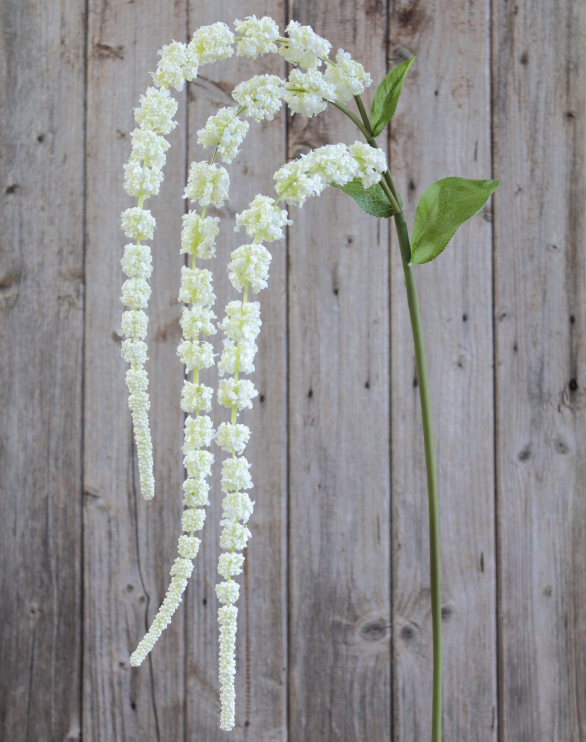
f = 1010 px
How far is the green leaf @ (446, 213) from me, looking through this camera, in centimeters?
96 cm
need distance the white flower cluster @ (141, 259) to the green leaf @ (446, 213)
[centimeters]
30 cm
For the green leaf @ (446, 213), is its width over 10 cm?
no
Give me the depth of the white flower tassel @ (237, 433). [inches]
32 in
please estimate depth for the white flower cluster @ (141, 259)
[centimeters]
83 cm
